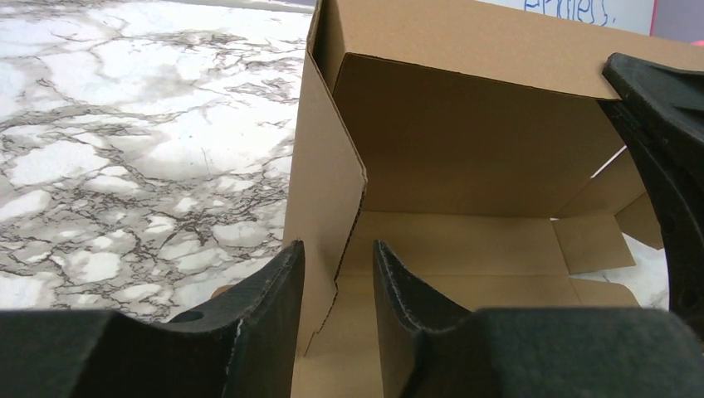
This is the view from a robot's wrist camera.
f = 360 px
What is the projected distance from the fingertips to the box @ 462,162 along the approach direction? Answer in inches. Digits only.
4.4
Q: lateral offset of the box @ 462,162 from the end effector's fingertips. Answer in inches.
3.5 to the right
